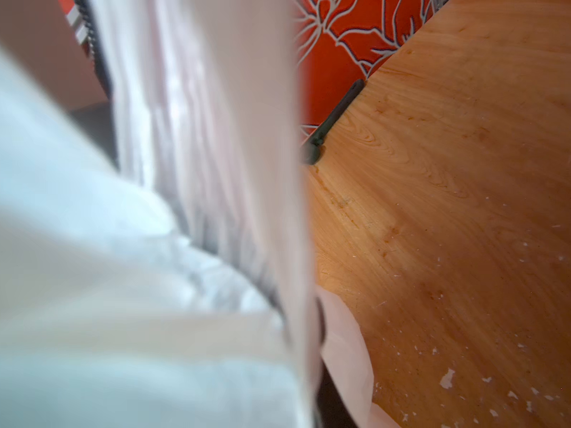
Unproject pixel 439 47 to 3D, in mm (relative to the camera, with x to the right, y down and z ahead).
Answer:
(299, -302, 468)

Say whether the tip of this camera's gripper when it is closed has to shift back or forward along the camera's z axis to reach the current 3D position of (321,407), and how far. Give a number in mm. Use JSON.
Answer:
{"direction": "back", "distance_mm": 32}

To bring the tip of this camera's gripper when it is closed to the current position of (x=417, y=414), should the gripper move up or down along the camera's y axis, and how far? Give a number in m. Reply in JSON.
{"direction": "down", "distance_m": 0.147}

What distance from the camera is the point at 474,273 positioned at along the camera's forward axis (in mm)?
283

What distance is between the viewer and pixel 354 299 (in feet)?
1.151

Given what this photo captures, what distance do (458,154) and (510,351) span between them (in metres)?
0.238

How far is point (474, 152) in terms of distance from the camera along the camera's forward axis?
13.49 inches

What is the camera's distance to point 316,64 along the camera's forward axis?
56.1 cm

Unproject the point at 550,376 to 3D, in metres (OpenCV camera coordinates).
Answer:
(0.232, 0.133, 0.220)

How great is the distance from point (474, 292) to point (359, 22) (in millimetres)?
558

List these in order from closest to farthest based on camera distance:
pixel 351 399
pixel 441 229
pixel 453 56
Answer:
pixel 351 399 < pixel 441 229 < pixel 453 56

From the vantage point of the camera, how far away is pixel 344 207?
1.425 feet

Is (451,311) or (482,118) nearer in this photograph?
(451,311)

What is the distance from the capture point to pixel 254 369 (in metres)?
0.062

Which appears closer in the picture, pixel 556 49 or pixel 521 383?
pixel 521 383

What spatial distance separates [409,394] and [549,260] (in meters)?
0.193

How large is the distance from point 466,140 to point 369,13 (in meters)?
0.376

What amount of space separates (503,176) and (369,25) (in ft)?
1.453

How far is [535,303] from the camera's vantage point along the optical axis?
24.5cm

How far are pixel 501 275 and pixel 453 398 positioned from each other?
131 mm

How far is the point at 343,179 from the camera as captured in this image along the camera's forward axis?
46.4 cm

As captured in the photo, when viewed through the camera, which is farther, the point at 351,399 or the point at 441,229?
the point at 441,229

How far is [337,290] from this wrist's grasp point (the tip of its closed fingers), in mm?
294

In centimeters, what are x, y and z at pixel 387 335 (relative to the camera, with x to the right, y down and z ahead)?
(12.6, 14.1, 30.6)

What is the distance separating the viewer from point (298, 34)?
51.5 centimetres

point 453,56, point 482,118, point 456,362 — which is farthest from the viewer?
point 453,56

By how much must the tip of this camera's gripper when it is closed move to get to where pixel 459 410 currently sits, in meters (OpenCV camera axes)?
(0.171, 0.130, 0.146)
